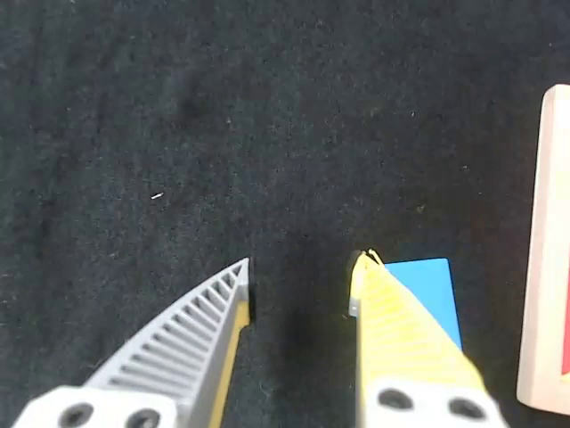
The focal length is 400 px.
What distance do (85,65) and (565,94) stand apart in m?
0.189

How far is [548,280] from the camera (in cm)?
14.5

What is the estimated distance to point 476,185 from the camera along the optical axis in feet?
0.511

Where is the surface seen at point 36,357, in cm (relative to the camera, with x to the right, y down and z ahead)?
(-8.4, 5.2, 14.3)

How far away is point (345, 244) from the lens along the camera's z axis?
0.497 feet

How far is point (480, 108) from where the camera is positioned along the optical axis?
0.161 m

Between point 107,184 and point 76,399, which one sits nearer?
point 76,399

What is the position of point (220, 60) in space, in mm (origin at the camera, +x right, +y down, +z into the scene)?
(-22, -60, 164)

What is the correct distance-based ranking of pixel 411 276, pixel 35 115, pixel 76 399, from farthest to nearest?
pixel 35 115 > pixel 411 276 > pixel 76 399

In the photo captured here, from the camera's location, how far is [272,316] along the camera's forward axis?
147 mm

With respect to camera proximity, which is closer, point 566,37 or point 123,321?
point 123,321

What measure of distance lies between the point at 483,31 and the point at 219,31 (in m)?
0.108

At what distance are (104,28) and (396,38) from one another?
11.9 centimetres

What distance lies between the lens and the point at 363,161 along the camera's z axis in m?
0.157

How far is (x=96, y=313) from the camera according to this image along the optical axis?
0.146m

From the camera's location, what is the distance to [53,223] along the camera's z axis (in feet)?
0.498

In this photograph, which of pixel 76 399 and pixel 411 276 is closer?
pixel 76 399

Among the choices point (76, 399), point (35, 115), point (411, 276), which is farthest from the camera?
point (35, 115)

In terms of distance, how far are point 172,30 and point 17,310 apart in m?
0.122

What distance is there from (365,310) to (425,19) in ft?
0.416

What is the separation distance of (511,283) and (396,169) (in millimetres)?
59

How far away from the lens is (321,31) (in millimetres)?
166

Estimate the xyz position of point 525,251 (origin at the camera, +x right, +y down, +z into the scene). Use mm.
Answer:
(93, 15, 152)
